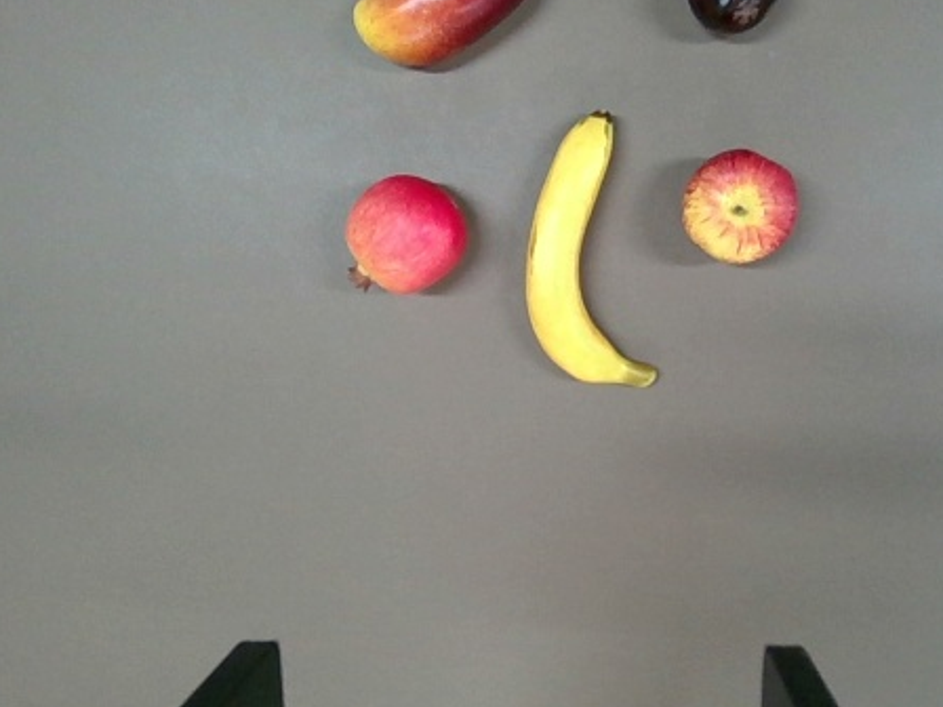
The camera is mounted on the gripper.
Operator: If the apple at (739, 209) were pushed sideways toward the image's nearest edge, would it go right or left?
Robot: right
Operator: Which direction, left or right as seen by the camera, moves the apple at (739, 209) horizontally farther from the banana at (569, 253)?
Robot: right
